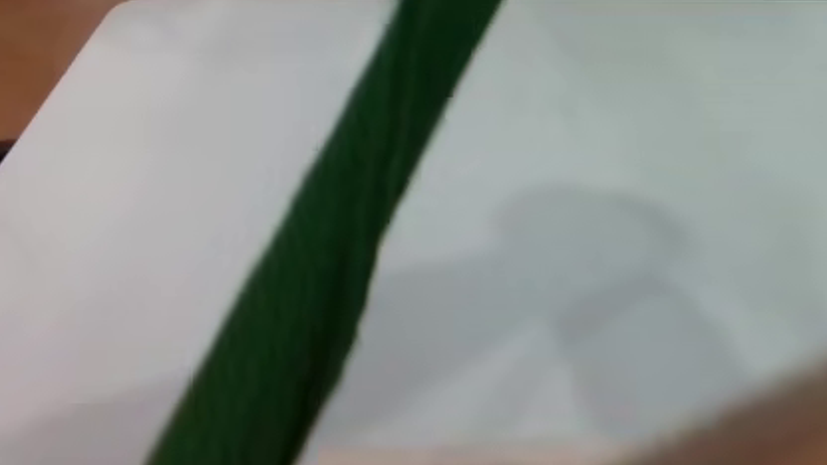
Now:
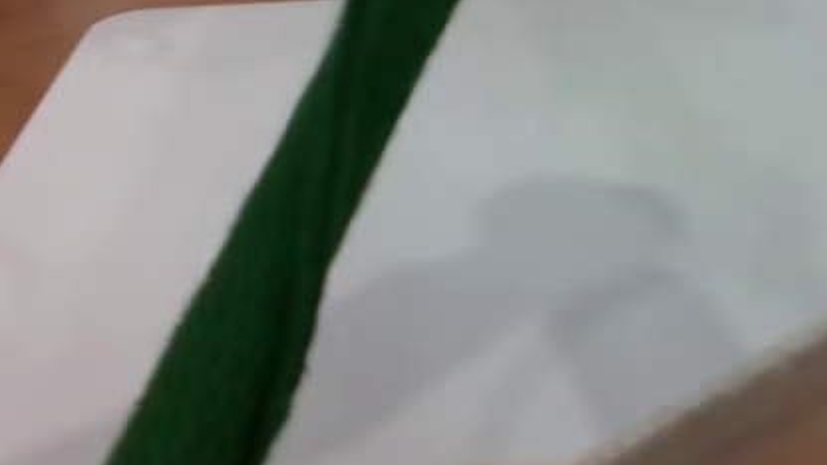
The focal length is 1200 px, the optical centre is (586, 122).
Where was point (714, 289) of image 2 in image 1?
[712, 303]
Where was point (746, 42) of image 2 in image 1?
[755, 65]
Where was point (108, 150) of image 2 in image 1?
[129, 131]
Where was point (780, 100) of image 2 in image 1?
[785, 123]
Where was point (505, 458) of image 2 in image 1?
[503, 452]
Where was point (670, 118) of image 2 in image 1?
[678, 134]
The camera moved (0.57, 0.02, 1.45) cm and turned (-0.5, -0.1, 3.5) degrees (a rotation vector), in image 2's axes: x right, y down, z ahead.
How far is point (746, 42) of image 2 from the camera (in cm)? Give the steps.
In image 1: (755, 65)
Lens distortion: small
With the camera's turn undone = (755, 65) rotated by (0.5, 0.1, -3.5) degrees = (753, 44)
Disparity in x = 753 - 746 = 7 px, too small to triangulate
Estimated depth ≈ 63.3 cm
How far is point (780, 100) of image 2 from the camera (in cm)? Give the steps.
In image 1: (785, 123)
Lens distortion: small
With the camera's turn undone = (785, 123) rotated by (0.5, 0.1, -3.5) degrees = (787, 100)
Disparity in x = 787 - 780 = 7 px, too small to triangulate
Estimated depth ≈ 57.8 cm
